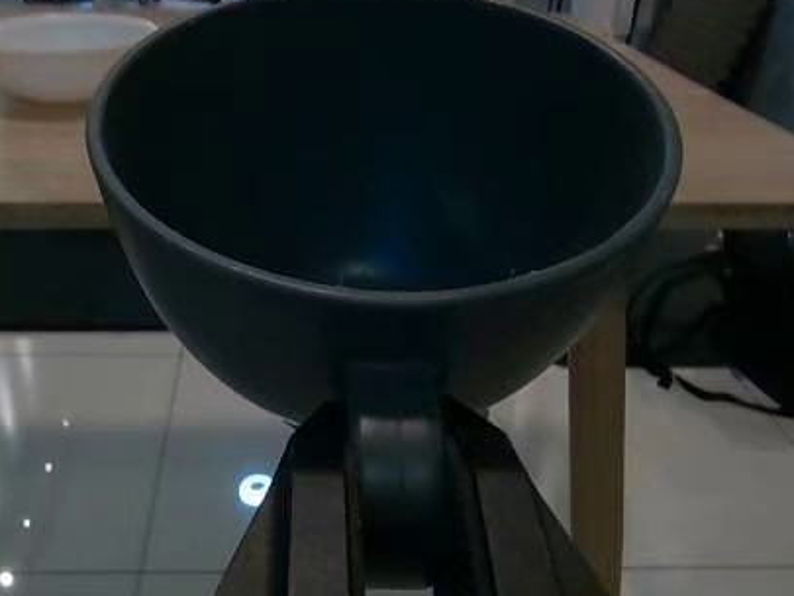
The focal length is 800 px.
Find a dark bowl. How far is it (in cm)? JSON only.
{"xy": [349, 173], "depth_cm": 17.0}
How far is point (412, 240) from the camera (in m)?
0.174
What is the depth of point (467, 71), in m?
0.152
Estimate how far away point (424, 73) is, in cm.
15.6
